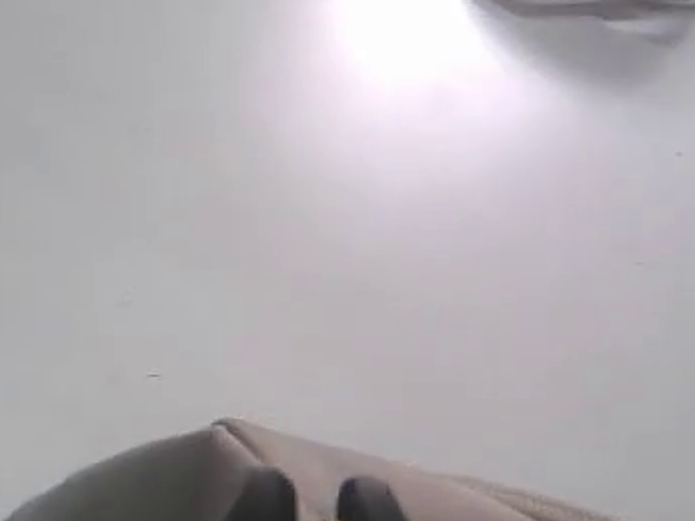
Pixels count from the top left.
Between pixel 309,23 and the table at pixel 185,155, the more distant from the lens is pixel 309,23.
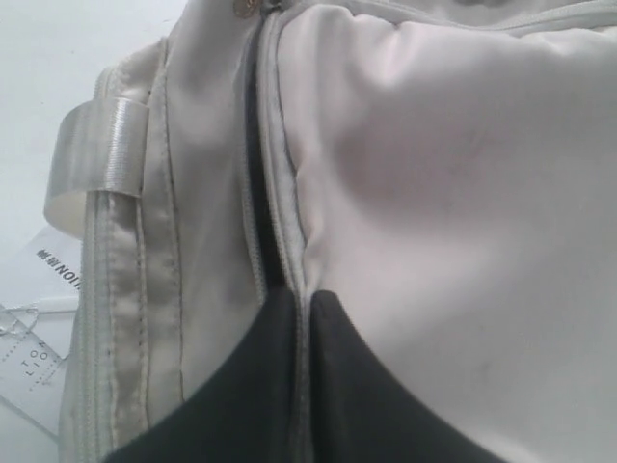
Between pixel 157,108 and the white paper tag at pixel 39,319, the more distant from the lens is the white paper tag at pixel 39,319.
